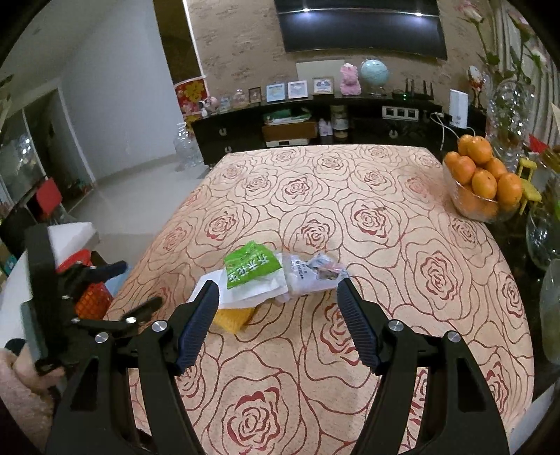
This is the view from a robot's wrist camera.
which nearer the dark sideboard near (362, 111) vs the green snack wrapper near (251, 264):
The green snack wrapper
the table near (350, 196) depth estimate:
38.4cm
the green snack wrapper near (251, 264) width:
5.5cm
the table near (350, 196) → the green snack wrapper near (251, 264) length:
25.1cm
